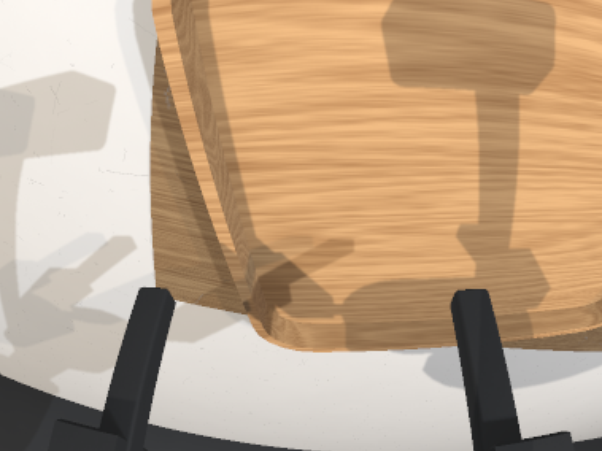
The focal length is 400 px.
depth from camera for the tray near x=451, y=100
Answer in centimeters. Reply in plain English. I'd estimate 11.9 cm.
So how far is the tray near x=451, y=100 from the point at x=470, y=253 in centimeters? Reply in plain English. My estimate is 8.5 cm.
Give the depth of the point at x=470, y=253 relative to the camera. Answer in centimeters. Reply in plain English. Approximately 17.6 cm.
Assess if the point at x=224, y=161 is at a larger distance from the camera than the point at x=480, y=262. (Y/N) N
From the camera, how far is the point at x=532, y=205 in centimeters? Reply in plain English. It's roughly 15.1 cm from the lens.
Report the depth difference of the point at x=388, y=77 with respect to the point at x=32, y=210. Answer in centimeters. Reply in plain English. Something like -6.2 cm.
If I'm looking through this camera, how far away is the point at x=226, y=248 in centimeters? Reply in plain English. 15.7 cm or so.
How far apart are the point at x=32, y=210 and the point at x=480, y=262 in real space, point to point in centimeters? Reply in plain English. ~23.4 cm
